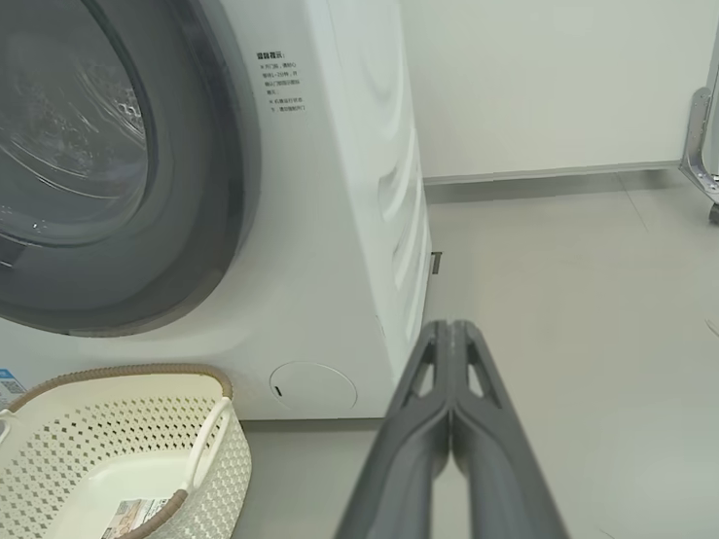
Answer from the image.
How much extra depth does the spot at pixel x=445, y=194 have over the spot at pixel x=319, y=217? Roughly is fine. About 0.80 meters.
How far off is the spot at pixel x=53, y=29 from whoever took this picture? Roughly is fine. About 0.45 meters.
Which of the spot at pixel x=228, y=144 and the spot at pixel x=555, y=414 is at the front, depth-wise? The spot at pixel x=228, y=144.
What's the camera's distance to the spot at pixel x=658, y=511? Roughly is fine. About 0.46 meters.
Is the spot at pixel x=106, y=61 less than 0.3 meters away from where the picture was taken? No.
